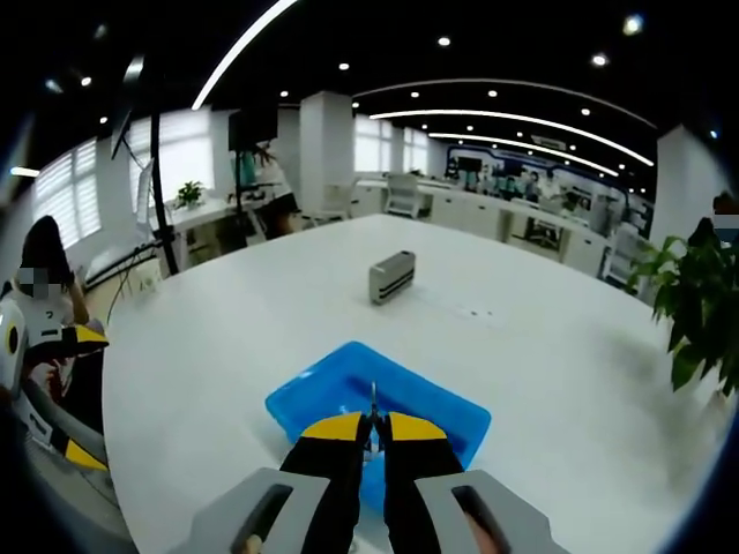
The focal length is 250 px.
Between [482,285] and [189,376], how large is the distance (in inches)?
22.54

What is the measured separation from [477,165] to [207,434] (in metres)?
5.822

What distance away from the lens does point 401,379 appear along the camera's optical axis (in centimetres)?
23.0

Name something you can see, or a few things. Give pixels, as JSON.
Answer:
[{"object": "container", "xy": [381, 405]}, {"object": "potted plant", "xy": [693, 300]}]

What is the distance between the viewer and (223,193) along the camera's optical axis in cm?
350.8

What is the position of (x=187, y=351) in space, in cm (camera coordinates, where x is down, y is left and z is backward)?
(8.7, 28.7, -29.4)

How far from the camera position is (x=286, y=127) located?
12.319ft

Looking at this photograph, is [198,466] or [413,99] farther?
[413,99]

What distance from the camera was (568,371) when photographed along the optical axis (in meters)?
0.272

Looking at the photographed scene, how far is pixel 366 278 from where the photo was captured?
1.712ft

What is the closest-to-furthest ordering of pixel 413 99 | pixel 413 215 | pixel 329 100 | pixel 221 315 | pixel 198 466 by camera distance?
pixel 198 466 < pixel 221 315 < pixel 413 215 < pixel 329 100 < pixel 413 99

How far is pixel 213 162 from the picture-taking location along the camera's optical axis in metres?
3.121

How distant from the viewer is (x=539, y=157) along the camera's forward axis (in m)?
3.943

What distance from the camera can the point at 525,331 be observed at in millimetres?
363

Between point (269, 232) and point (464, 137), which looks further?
point (464, 137)

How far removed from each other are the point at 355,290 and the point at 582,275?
0.773 metres

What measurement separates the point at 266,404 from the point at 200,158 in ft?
15.170

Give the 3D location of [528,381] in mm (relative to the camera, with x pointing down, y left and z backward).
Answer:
(116, -210, -267)
